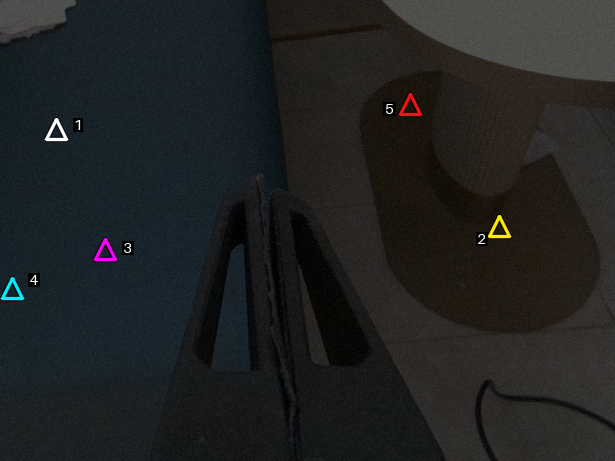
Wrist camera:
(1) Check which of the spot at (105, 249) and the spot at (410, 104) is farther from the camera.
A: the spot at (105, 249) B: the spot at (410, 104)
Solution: B
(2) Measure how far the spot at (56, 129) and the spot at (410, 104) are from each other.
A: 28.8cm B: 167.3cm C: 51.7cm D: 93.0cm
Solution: D
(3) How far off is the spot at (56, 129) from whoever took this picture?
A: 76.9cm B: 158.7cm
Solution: A
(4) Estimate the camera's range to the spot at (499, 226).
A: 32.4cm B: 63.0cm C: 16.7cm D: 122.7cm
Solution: D
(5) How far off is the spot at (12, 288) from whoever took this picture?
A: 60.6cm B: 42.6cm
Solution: A
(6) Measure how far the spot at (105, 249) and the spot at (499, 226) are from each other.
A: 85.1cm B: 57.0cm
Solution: A
